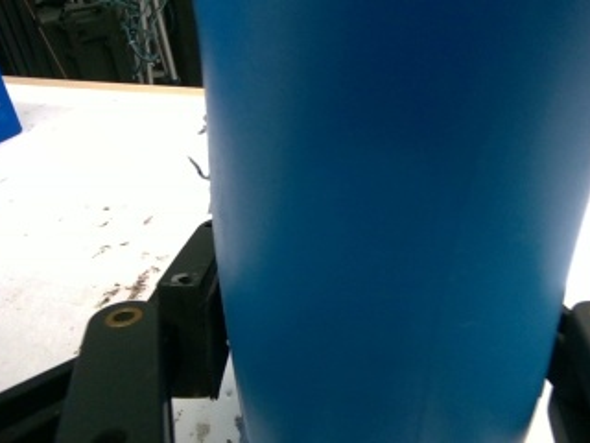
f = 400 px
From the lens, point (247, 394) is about 69 mm away.
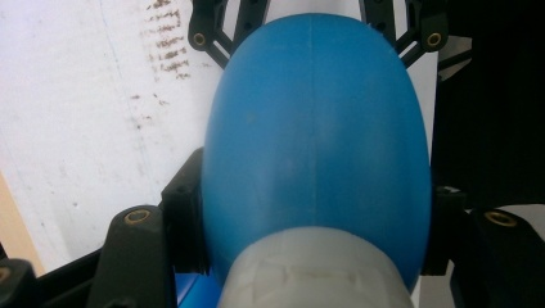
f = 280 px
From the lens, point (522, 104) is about 330 mm away.
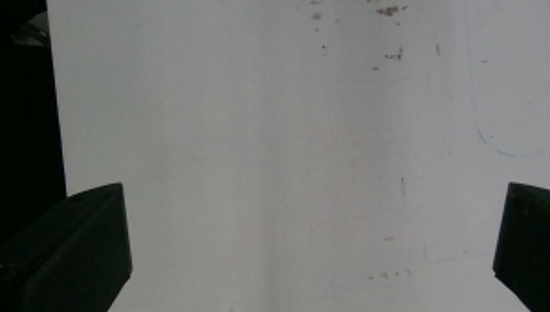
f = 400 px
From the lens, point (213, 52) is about 286 mm away.
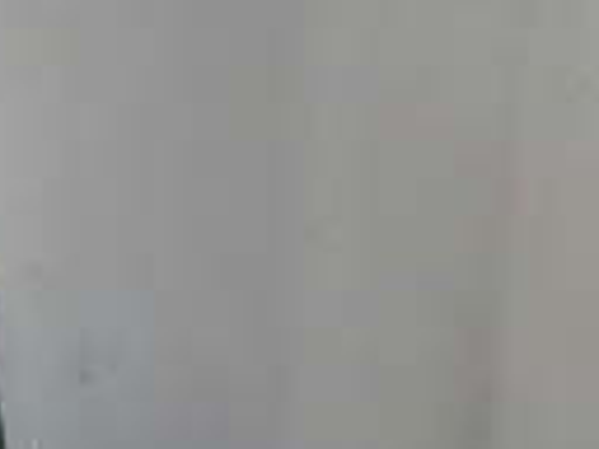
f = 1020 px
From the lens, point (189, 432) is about 282 mm away.
